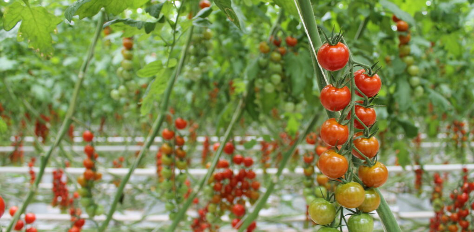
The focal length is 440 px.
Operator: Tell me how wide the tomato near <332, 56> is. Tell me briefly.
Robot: The true width of the tomato near <332, 56> is 2.9 cm.
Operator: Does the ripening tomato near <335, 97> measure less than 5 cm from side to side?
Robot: Yes.
